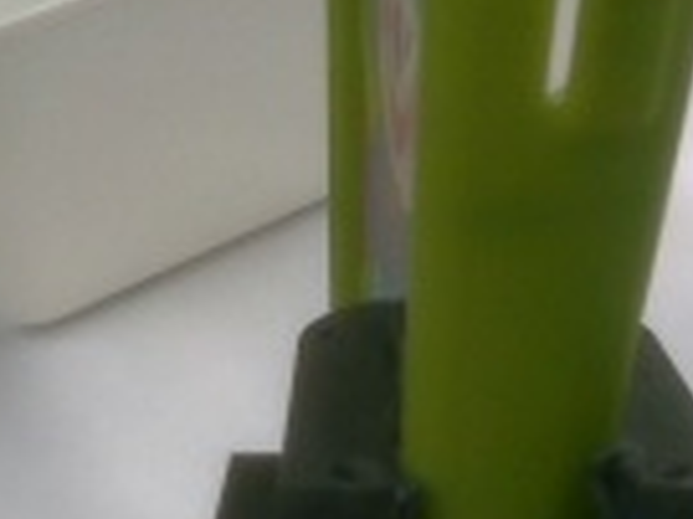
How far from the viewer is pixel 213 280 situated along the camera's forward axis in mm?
345

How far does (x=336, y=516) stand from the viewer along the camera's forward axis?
76mm

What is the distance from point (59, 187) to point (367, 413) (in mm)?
241

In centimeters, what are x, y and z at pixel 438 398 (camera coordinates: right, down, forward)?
(0.6, 1.0, 7.6)

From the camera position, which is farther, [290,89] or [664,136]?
[290,89]

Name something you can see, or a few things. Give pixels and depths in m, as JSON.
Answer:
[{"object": "tray", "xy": [79, 89], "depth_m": 0.302}]

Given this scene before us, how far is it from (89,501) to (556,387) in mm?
220

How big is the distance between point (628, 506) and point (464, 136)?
28 mm

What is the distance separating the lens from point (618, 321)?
0.244 ft

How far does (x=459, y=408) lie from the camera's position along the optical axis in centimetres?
7.6

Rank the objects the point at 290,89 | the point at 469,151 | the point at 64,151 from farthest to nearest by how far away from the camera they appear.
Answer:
the point at 290,89 → the point at 64,151 → the point at 469,151

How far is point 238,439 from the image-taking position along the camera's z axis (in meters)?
0.28

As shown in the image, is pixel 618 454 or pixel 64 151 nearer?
pixel 618 454

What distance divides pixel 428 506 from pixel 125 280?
26.8 centimetres

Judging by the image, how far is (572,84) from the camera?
0.07 m

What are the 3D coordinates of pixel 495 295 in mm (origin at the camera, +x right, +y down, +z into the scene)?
(10, 2, 73)

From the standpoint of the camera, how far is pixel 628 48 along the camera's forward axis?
0.216ft

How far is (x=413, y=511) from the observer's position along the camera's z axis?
0.257 ft
